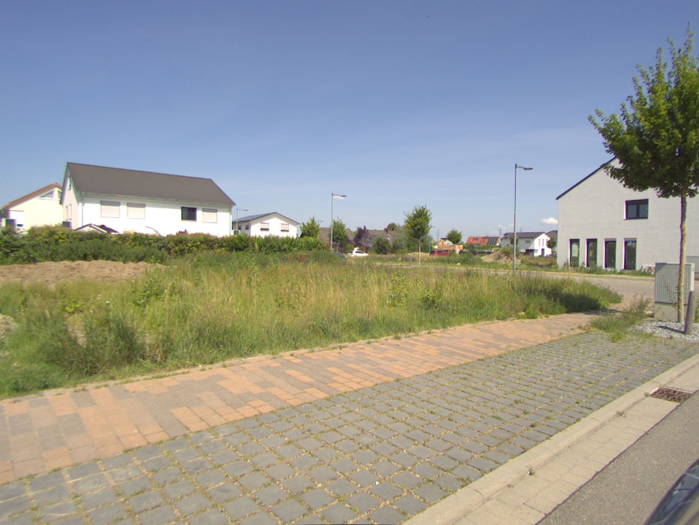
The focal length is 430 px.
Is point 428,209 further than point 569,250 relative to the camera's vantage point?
Yes

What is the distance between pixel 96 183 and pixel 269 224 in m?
37.5

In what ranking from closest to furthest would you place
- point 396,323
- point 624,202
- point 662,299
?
point 396,323 < point 662,299 < point 624,202

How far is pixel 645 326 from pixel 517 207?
53.4ft

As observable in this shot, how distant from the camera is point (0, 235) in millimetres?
23945

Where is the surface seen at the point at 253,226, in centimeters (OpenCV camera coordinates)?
(-1650, -594, 7410)

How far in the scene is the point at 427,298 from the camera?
9554 mm

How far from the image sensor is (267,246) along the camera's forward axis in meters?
34.9

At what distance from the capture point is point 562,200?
36.9m

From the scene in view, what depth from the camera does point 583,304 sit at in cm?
1203

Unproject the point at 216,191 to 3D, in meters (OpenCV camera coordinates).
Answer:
(-14.53, -7.47, 47.45)

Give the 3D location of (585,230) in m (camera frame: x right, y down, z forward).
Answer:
(19.25, -2.48, 35.33)

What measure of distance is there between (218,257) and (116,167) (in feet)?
76.6

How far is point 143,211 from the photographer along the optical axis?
40683 mm

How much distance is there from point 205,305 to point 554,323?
7.12 meters

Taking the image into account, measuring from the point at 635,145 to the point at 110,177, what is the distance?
4391cm

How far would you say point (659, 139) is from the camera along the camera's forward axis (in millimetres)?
9039

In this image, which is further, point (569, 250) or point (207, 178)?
point (207, 178)

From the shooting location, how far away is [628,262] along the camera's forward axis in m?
33.0

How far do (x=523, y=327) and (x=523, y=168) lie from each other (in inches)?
722

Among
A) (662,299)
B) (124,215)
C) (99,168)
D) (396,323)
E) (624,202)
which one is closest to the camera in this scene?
(396,323)

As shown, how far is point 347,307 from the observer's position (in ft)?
28.8
